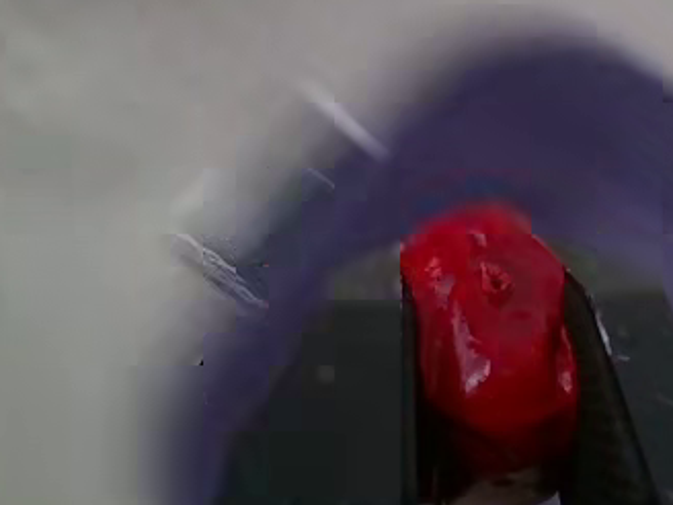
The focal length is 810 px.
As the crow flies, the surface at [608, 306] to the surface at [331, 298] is 26 millimeters.
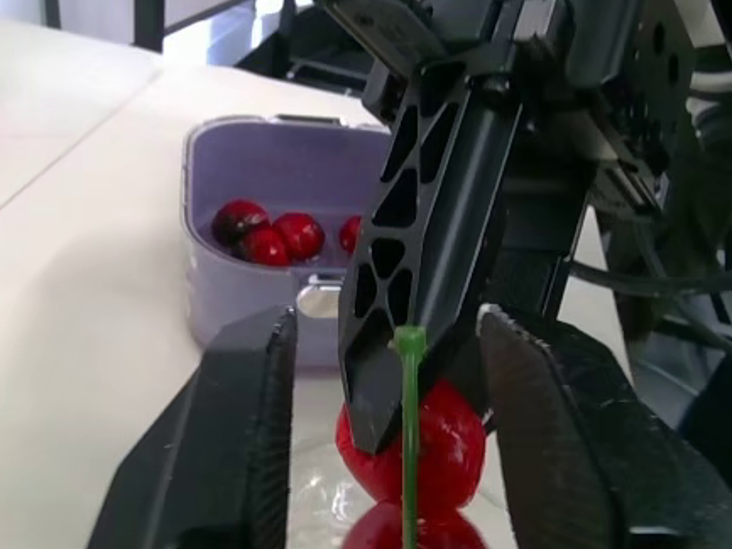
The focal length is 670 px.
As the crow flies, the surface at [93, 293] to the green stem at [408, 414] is 294 millimeters.
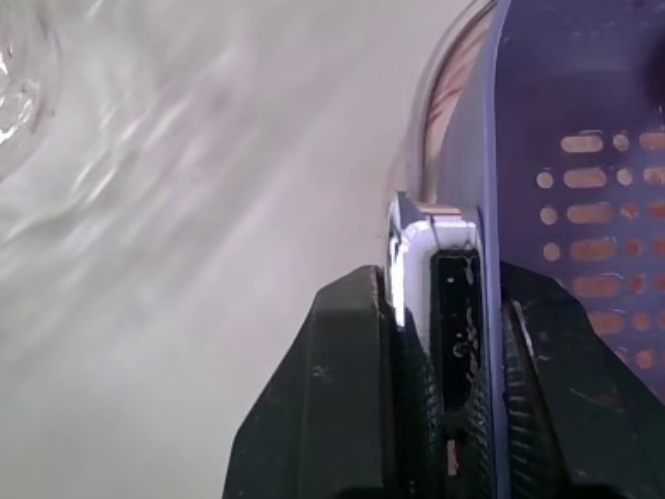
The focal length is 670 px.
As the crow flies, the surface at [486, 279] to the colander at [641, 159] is 86 millimeters.
